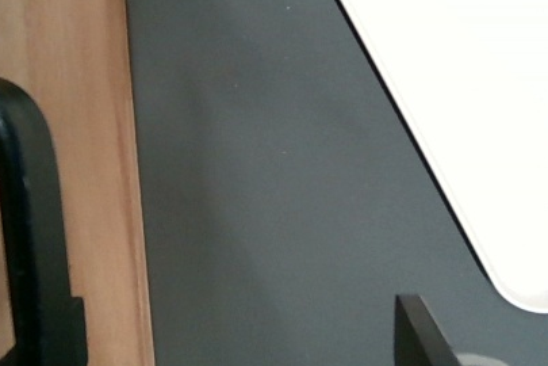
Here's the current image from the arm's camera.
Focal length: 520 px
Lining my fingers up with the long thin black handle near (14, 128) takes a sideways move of 4.1 centimeters left.
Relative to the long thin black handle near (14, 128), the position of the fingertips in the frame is lower.
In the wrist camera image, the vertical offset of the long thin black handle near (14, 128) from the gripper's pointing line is 5.9 centimeters up.
